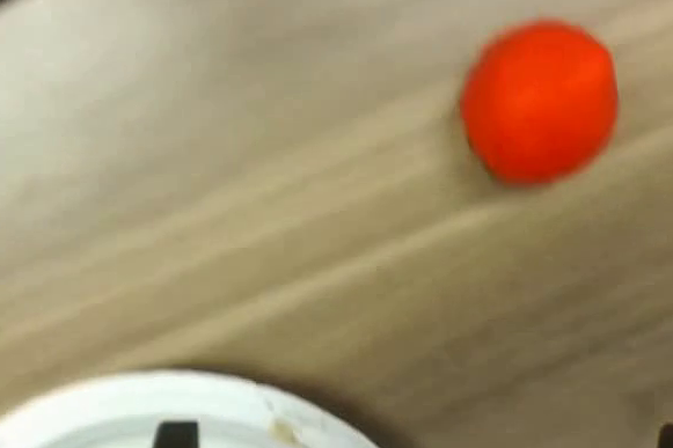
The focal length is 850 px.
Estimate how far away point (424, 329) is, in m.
0.297
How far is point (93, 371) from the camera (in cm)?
31.2
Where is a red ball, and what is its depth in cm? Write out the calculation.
Pixel: (540, 103)
Endpoints: (516, 29), (565, 174)
Span in the image = sqrt((565 - 516)**2 + (174 - 29)**2) = 153 px
Physical span ~ 4.4 cm
Depth = focal length * physical span / span in the image = 850 * 4.4 / 153 = 24.4 cm
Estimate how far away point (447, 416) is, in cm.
30.5
